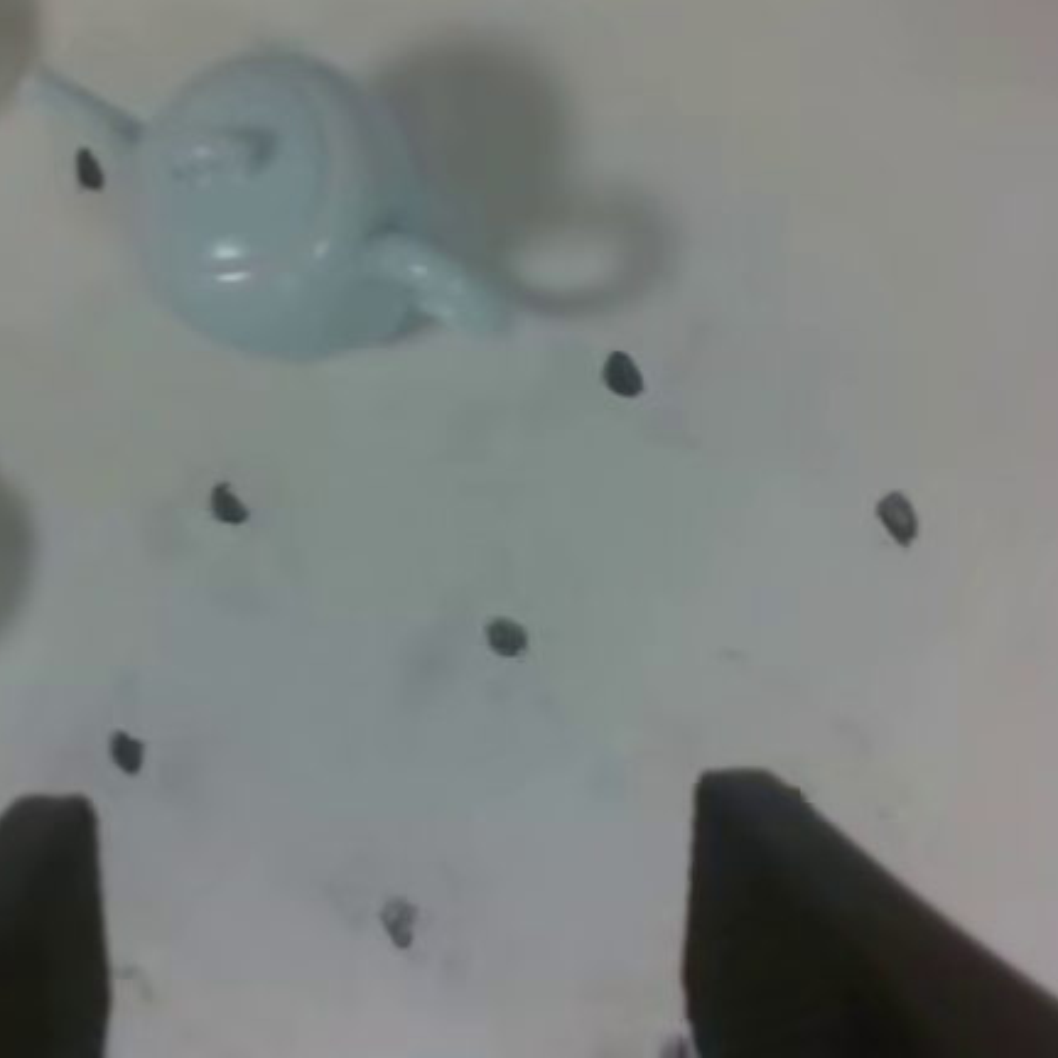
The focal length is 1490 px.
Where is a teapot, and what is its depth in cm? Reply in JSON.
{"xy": [276, 209], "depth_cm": 32.7}
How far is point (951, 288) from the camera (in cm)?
34.9
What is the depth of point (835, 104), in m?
0.37
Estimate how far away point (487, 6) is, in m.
0.40
